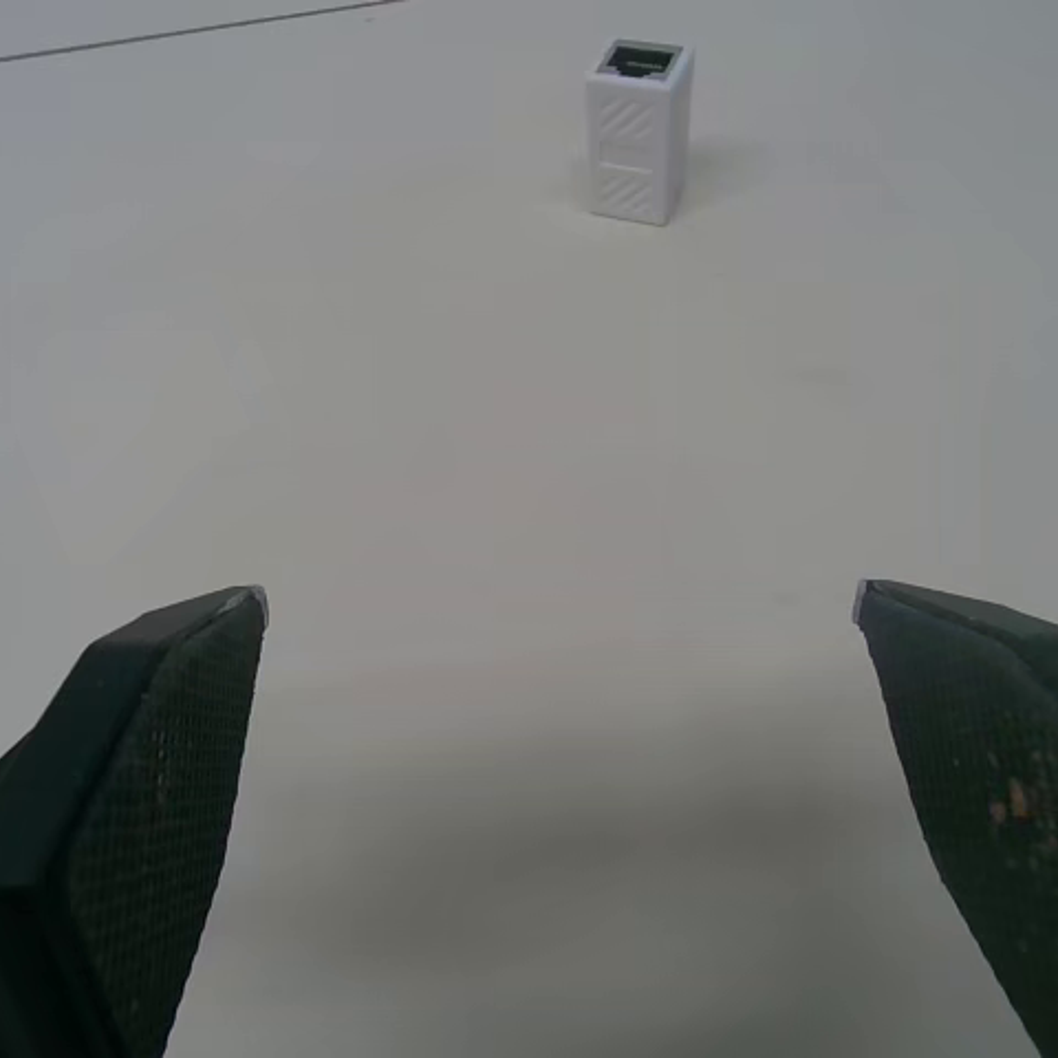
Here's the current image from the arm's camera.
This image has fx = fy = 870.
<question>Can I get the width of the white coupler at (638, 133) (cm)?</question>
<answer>2.3 centimetres</answer>
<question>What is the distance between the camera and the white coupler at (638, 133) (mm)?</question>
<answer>196 millimetres</answer>
